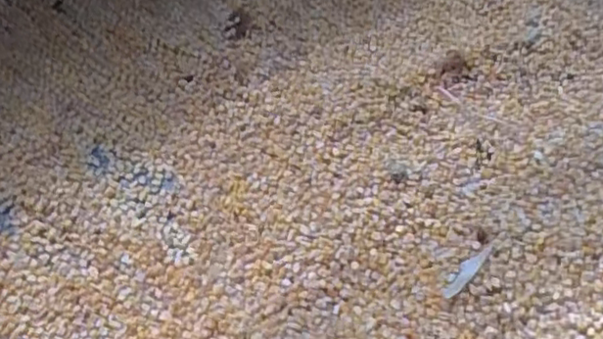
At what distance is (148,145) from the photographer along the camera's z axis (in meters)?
0.728

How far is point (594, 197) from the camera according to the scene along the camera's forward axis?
2.095ft

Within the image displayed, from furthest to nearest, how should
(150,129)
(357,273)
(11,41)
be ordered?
1. (11,41)
2. (150,129)
3. (357,273)

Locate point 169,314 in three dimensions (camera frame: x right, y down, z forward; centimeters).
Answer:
(-12.2, 13.4, 58.6)

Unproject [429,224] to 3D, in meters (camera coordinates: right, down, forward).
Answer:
(0.126, 0.055, 0.625)

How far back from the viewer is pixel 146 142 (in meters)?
0.732

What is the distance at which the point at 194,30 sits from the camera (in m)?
0.811

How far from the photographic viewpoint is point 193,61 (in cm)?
78.5

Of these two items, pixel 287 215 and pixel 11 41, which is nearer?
pixel 287 215

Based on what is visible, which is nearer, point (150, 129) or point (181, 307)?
point (181, 307)

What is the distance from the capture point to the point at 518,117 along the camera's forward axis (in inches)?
28.95

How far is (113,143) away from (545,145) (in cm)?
48.8

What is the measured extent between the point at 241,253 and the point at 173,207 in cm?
10.2

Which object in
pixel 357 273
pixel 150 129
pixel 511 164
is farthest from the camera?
pixel 150 129

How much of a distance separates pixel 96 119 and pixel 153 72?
3.60 inches

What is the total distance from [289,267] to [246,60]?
0.293 m

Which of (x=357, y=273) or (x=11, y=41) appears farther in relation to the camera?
(x=11, y=41)

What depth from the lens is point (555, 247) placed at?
0.605 meters

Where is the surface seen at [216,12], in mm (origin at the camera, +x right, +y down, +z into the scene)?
(-110, -205, 826)

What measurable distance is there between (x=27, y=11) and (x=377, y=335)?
0.679 metres

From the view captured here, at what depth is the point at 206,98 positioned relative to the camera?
0.755m

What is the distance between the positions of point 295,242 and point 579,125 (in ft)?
1.191

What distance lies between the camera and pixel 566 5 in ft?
2.831
